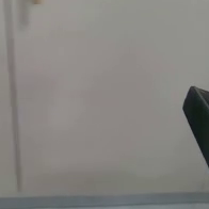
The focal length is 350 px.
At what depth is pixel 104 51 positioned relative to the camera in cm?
57.3

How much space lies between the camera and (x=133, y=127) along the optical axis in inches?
27.07

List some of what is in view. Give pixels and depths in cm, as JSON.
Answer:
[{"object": "cupboard doors", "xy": [120, 58], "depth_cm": 58.7}]

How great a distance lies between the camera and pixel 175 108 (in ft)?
2.22

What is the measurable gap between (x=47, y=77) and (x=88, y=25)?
11.1 centimetres

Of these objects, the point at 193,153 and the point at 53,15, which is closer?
the point at 53,15

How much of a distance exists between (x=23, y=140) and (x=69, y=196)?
0.21 metres

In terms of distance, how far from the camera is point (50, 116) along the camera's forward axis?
632 mm

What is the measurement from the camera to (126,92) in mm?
632

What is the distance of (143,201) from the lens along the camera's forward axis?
909 mm

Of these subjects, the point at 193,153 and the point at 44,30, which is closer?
the point at 44,30

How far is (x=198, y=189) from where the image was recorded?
2.766 feet

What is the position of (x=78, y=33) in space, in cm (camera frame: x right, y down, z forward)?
(-4.3, -10.9, 54.3)

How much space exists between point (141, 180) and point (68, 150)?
194 mm

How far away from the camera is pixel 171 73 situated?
627 mm

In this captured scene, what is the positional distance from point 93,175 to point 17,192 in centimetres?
17.2

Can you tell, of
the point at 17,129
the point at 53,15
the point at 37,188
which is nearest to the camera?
the point at 53,15

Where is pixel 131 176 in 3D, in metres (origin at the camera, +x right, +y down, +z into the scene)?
(0.054, 0.157, 0.777)
